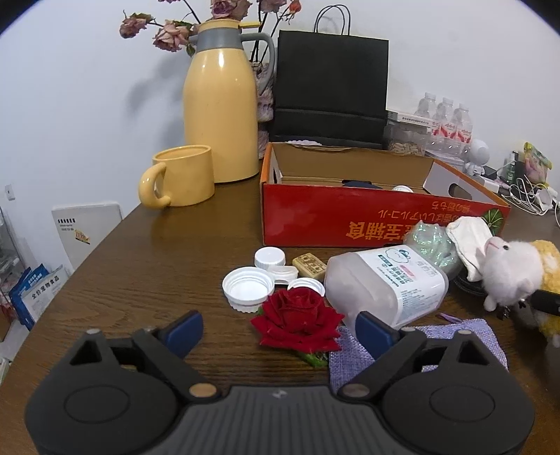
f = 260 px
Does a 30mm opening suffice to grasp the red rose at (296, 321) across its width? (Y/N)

N

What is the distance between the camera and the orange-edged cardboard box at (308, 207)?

Around 245mm.

